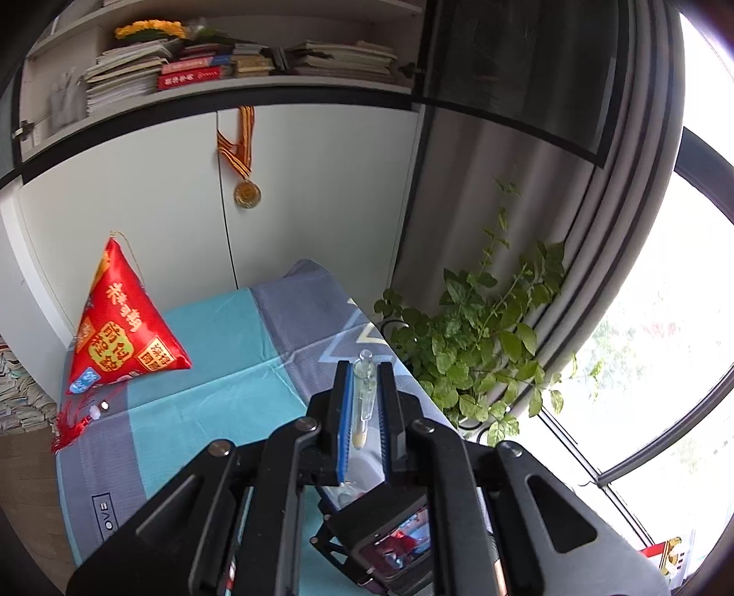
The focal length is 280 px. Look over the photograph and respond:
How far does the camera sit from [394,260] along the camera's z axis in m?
0.976

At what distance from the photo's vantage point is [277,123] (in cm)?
48.6

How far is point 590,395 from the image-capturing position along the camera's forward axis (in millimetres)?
595

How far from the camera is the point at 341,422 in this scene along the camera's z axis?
8.2 centimetres

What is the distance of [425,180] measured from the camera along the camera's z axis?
806mm

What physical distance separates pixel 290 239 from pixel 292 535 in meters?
0.711

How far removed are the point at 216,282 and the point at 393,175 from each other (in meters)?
0.560

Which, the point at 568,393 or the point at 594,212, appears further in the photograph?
the point at 568,393

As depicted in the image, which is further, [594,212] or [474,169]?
[474,169]

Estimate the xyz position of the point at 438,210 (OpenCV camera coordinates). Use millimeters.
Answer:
(213, -274, 812)

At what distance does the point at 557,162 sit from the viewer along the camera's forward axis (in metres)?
0.465

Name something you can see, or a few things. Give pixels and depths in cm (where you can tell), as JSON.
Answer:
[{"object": "blue-and-grey cloth", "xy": [220, 349], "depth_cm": 37.3}, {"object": "clear-barrelled pen", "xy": [365, 394]}]

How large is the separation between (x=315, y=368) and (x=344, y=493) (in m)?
0.176

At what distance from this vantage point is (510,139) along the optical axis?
1.741ft

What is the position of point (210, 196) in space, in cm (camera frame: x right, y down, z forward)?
(-33.8, -22.0, 50.5)

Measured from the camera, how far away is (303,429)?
7.6 centimetres

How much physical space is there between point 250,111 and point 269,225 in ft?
0.929
